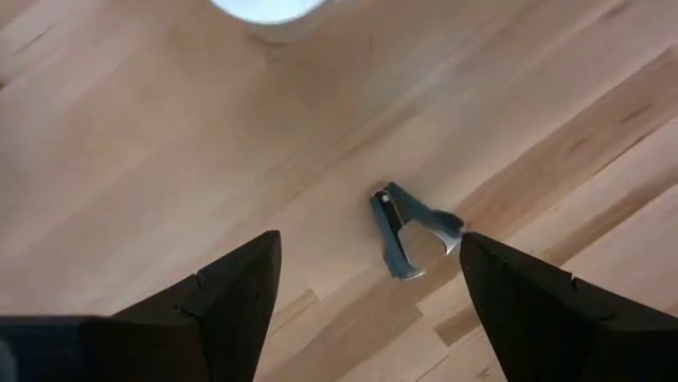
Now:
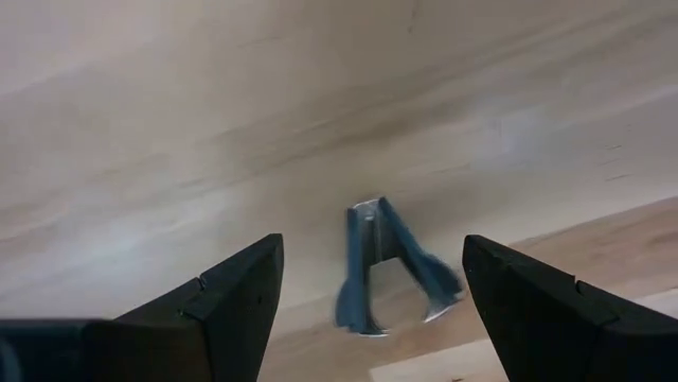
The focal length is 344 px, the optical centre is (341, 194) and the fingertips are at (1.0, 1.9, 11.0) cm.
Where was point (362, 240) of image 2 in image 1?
[386, 216]
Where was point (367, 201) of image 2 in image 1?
[380, 188]
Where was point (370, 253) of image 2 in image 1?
[394, 222]
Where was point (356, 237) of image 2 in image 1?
[381, 215]
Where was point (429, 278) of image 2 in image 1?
[439, 225]
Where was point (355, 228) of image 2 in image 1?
[378, 210]
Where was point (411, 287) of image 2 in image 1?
[429, 235]
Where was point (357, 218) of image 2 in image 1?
[377, 202]
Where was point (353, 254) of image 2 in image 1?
[383, 227]
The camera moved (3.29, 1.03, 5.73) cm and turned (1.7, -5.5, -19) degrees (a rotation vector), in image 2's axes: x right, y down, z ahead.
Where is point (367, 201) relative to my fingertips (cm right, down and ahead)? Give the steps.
Same point in image 1: (380, 188)
Lens distortion: small
Corrected for the turn = (380, 188) rotated by (-1.7, 5.5, 19) degrees = (411, 217)
Parallax in x = 411 - 367 = 44 px
Pixels from centre = 411 - 341 = 70 px
Depth = (focal length · move right - pixels from centre · move ahead) / parallax = (344 · 3.29 - 70 · 5.73) / 44 = (1131.76 - 401.1) / 44 = 730.66 / 44 = 16.6 cm
Right of the camera = (x - centre x) · depth / focal length = (367 - 341) · 16.6 / 344 = 1.3 cm
Down from the camera = (y - centre y) · depth / focal length = (201 - 194) · 16.6 / 344 = 0.3 cm
Offset = (right, down, depth) - fingertips = (1.3, 0.3, 16.6) - (1.0, 1.9, 11.0) = (0.3, -1.6, 5.6) cm
If I closed now, would that point be between the fingertips? no
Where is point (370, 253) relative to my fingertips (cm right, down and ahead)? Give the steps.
Same point in image 1: (394, 222)
Lens distortion: small
Corrected for the turn = (394, 222) rotated by (-1.7, 5.5, 19) degrees = (414, 254)
Parallax in x = 414 - 370 = 44 px
Pixels from centre = 414 - 341 = 73 px
Depth = (focal length · move right - pixels from centre · move ahead) / parallax = (344 · 3.29 - 73 · 5.73) / 44 = (1131.76 - 418.29) / 44 = 713.47 / 44 = 16.2 cm
Right of the camera = (x - centre x) · depth / focal length = (370 - 341) · 16.2 / 344 = 1.4 cm
Down from the camera = (y - centre y) · depth / focal length = (253 - 194) · 16.2 / 344 = 2.8 cm
Offset = (right, down, depth) - fingertips = (1.4, 2.8, 16.2) - (1.0, 1.9, 11.0) = (0.4, 0.9, 5.2) cm
If I closed now, would that point be between the fingertips? no
